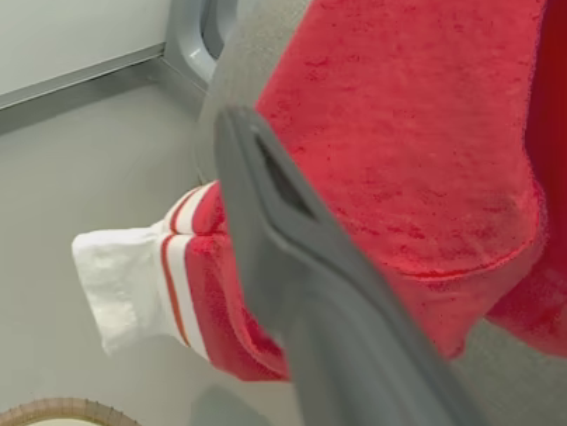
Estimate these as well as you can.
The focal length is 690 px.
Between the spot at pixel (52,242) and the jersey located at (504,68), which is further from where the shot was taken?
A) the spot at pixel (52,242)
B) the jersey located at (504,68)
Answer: A)
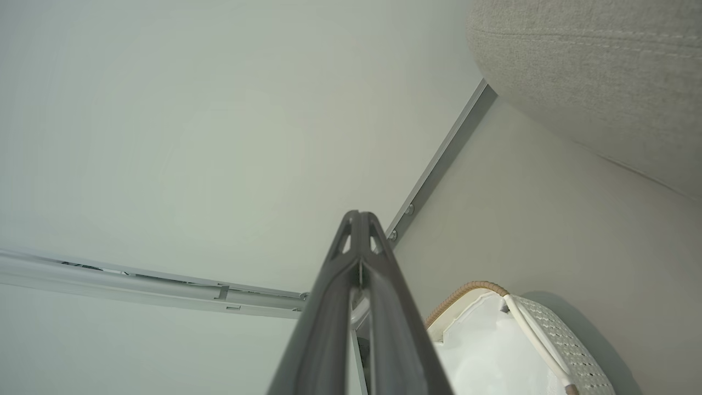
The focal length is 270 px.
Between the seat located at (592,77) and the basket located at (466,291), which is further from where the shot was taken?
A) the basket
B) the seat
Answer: A)
